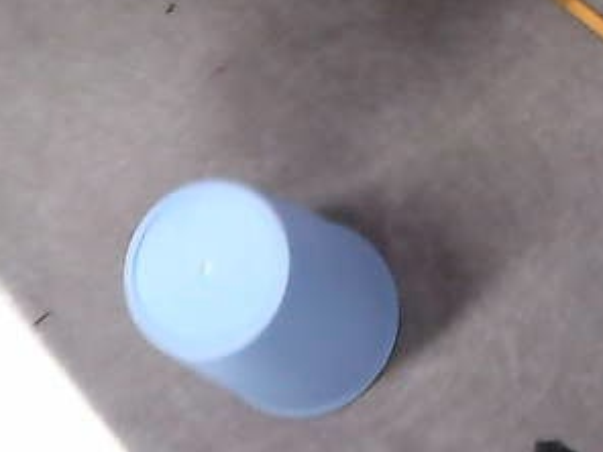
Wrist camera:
Input: Guess how far the surface at <559, 294> is from the lens. (in millimetres) Leave out the unit.
Output: 359
Input: I'm checking: the surface at <25, 442> further than 600 millimeters from the camera? Answer yes or no.
Output: No.
Input: What's the z-distance of the surface at <485, 98> from the camera in millimetres? Leave out the unit.
Output: 384
Input: Less than 700 millimeters between the lens and the surface at <369, 330>? Answer yes or no.
Output: Yes.
